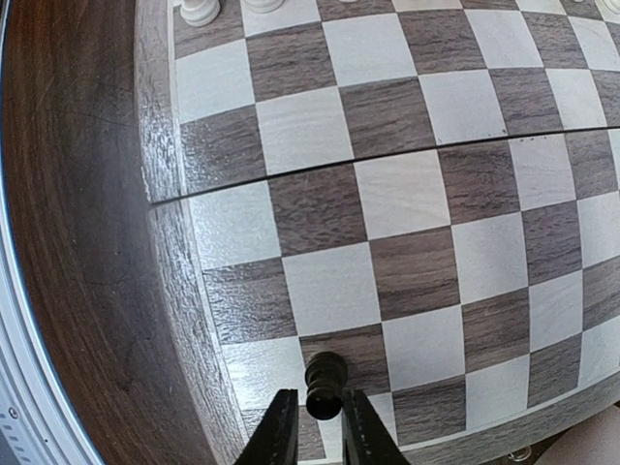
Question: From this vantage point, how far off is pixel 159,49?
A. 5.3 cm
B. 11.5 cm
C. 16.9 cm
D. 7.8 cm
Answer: B

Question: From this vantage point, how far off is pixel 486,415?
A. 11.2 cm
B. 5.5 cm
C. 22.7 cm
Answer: A

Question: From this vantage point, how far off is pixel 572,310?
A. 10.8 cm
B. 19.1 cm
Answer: A

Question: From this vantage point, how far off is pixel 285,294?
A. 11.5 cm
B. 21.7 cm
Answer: A

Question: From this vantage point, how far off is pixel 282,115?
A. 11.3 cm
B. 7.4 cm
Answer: A

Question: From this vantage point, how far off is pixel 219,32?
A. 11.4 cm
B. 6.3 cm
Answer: A

